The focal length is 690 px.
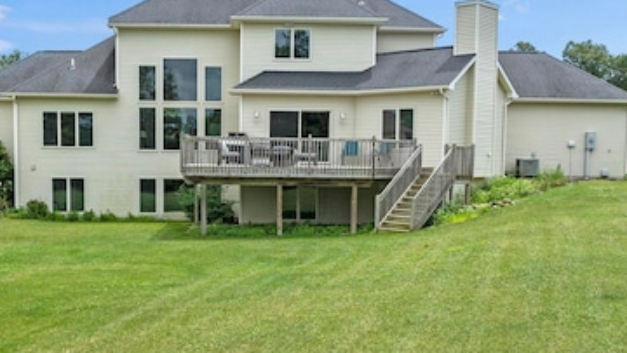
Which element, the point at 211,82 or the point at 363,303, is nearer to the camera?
the point at 363,303

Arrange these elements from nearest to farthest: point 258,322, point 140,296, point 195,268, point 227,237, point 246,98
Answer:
point 258,322
point 140,296
point 195,268
point 227,237
point 246,98

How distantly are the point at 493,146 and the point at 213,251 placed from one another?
11298 millimetres

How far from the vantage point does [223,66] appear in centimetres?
2396

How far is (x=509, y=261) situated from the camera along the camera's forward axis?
11019mm

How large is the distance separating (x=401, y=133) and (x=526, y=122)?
596cm

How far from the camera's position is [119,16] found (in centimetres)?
2342

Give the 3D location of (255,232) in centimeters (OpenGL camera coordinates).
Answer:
(-164, -156, -1931)

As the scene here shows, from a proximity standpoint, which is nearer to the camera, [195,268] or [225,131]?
[195,268]

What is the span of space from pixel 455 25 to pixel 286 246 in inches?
395

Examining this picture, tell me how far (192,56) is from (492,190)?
10.9 meters

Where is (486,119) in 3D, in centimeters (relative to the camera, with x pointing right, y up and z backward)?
(526, 173, -2174)

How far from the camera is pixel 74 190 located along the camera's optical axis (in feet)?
78.3

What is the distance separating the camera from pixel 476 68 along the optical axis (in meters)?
21.3

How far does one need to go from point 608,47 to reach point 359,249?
53806 mm

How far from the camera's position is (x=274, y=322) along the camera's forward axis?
8201 millimetres

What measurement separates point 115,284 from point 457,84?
13163 mm

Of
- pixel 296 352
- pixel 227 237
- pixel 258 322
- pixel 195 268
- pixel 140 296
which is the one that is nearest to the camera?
pixel 296 352

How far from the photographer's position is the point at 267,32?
22938 mm

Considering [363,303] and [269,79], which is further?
[269,79]

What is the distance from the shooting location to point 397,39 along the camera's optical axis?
2561 cm

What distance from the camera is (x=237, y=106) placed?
78.9 feet

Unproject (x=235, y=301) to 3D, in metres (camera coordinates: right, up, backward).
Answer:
(-1.08, -1.74, -9.49)
